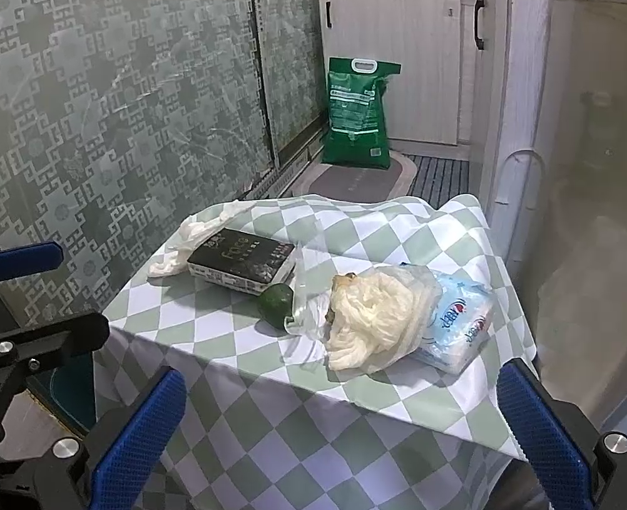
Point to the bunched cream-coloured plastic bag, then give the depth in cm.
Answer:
(379, 311), 22.8 cm

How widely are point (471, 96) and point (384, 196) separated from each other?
53.1cm

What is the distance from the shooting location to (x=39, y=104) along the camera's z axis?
1.436ft

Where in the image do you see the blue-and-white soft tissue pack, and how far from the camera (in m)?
(457, 326), 0.209 m

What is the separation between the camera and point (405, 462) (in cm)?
19.9

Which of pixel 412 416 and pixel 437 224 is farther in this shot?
pixel 437 224

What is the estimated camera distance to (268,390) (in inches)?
8.53

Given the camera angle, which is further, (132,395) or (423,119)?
(423,119)

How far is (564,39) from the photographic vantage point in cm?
29.7

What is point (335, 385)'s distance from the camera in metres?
0.211

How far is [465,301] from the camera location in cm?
21.6

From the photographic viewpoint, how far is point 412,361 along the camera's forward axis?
22.8 centimetres

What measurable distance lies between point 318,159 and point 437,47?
2.103 feet

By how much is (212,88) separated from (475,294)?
32.55 inches

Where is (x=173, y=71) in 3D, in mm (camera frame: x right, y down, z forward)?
(-299, -382, 704)

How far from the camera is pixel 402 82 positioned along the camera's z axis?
1.338m

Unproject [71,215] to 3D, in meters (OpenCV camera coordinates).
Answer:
(-0.404, -0.065, 0.546)

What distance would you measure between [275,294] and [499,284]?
17.9 cm

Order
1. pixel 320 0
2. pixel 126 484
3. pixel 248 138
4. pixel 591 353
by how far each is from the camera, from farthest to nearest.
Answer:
pixel 320 0
pixel 248 138
pixel 591 353
pixel 126 484
